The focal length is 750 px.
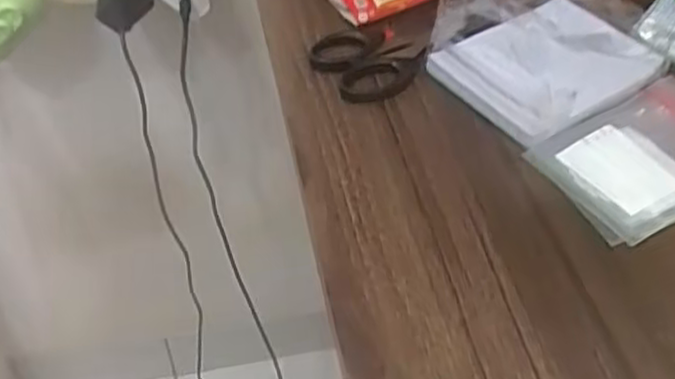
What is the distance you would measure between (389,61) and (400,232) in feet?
0.413

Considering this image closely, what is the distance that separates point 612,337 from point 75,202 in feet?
2.192

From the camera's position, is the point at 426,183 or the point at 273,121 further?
the point at 273,121

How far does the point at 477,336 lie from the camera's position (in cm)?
30.3

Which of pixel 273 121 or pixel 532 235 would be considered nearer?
pixel 532 235

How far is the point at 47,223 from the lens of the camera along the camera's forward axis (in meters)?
0.841

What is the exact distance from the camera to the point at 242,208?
3.233 feet

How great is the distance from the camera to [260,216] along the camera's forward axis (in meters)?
1.001

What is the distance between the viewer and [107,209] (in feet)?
2.780

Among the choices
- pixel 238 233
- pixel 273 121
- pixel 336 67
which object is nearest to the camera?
pixel 336 67

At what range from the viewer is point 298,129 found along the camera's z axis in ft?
1.279

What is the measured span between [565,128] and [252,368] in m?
0.852

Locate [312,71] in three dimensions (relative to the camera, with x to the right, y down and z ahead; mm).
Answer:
(-14, -67, 425)

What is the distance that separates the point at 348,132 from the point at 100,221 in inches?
21.35

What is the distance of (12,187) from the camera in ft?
2.645

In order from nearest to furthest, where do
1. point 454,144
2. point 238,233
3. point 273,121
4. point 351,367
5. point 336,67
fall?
point 351,367
point 454,144
point 336,67
point 273,121
point 238,233

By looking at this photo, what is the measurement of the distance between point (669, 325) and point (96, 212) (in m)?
0.677

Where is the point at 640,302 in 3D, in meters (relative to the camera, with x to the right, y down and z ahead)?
(0.126, 0.047, 0.311)

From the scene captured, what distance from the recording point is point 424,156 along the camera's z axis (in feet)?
1.219

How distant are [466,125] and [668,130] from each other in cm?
10.4

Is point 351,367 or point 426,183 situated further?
point 426,183

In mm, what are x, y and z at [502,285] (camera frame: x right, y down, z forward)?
(70, 41, 318)

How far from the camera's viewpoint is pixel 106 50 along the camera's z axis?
0.696 meters
